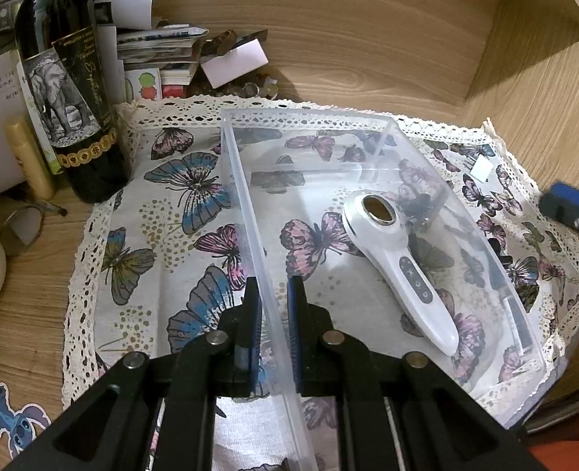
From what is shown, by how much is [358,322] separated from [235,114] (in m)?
0.178

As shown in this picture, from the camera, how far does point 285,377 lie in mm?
97

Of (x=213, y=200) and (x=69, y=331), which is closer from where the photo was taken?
(x=69, y=331)

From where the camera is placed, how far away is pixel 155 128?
0.249 metres

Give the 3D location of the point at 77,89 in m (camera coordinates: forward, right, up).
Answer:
(0.133, -0.158, 0.107)

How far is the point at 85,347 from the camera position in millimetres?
133

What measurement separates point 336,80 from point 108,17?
33.3cm

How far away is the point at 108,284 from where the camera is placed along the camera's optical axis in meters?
0.165

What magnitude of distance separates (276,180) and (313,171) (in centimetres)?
3.8

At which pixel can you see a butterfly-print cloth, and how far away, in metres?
[169,205], 0.217 metres

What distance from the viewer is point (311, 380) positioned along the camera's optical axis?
0.069 meters

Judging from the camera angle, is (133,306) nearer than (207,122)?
Yes

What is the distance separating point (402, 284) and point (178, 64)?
0.924 ft

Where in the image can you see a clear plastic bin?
(310, 122)

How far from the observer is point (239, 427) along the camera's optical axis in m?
0.128

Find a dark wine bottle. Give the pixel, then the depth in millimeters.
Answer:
[68, 77], 121 millimeters

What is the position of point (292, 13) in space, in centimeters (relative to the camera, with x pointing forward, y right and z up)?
(27.2, 0.8, 29.3)

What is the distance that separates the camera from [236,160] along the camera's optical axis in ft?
0.509

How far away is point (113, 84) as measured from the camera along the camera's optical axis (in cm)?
18.5

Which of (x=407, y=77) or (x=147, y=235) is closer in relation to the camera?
(x=147, y=235)
